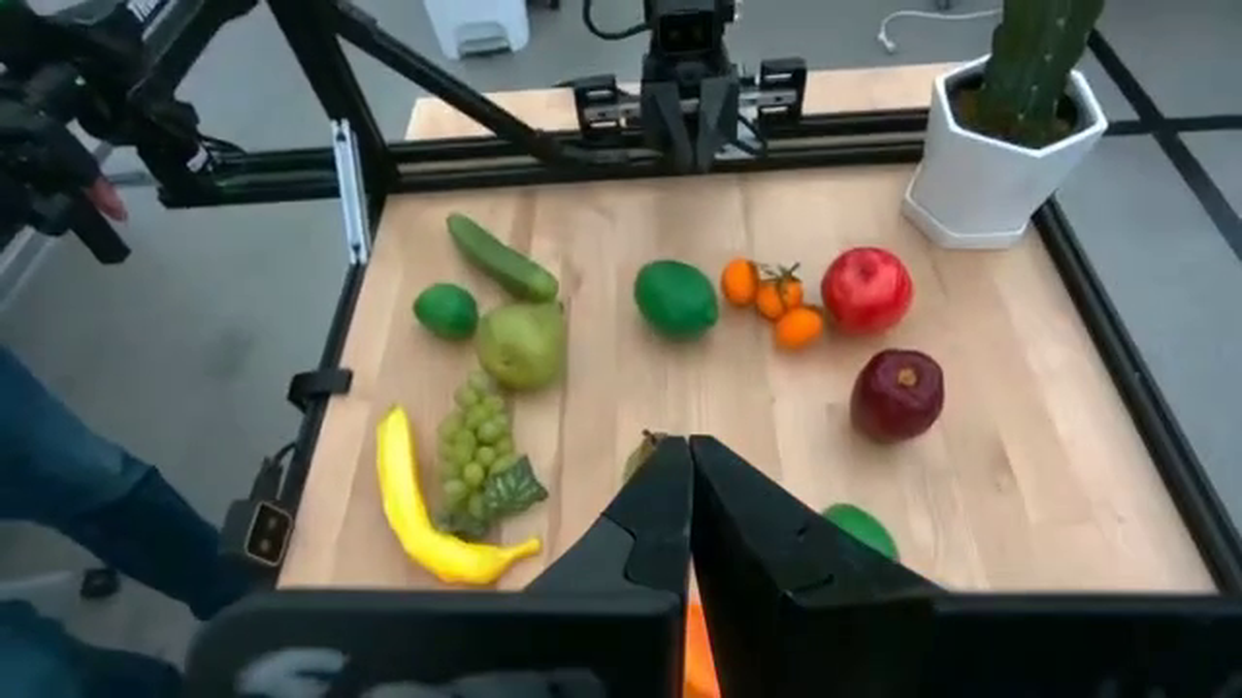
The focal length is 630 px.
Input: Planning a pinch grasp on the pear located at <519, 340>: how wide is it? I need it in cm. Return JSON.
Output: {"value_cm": 8}
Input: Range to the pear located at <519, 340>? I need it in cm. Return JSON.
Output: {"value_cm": 54}
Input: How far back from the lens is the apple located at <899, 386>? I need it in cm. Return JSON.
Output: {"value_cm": 48}
